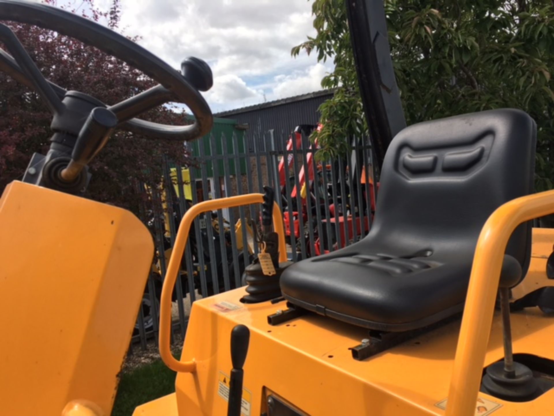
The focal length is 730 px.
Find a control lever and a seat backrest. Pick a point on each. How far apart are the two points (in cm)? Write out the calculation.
Control lever: at (507, 369), depth ≈ 121.6 cm
Seat backrest: at (456, 181), depth ≈ 160.5 cm
Difference in the image plane ≈ 32.7 cm
Depth difference = 160.5 - 121.6 = 38.9 cm
Distance = √(difference in the image plane² + depth difference²) = √(32.7² + 38.9²) = 50.8 cm
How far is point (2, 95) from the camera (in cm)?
247.6
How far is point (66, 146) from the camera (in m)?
1.16
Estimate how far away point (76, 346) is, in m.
1.06
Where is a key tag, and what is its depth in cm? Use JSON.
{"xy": [266, 261], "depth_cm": 172.3}
